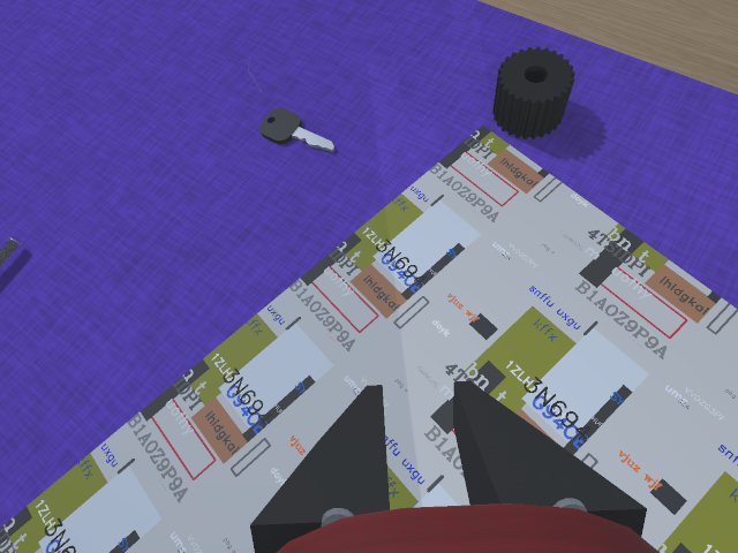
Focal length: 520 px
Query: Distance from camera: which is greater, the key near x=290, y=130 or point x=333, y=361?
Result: The key near x=290, y=130
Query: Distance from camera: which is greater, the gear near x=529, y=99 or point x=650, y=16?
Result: Point x=650, y=16
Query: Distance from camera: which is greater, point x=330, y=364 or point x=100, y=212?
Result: Point x=100, y=212
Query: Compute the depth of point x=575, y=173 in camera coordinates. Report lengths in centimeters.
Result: 23.2cm
